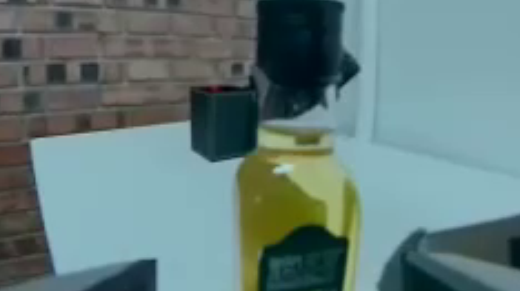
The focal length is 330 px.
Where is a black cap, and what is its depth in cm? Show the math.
Location: (298, 29)
Endpoints: (258, 43), (341, 43)
Span in the image = 341 - 258 = 83 px
Actual span ≈ 2.8 cm
Depth = focal length * actual span / span in the image = 330 * 2.8 / 83 = 11.1 cm
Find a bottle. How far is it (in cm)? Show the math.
Location: (298, 209)
Endpoints: (238, 215), (358, 215)
Span in the image = 358 - 238 = 120 px
Actual span ≈ 4.3 cm
Depth = focal length * actual span / span in the image = 330 * 4.3 / 120 = 11.8 cm
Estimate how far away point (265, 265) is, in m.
0.109
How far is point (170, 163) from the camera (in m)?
0.528
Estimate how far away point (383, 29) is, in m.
0.688
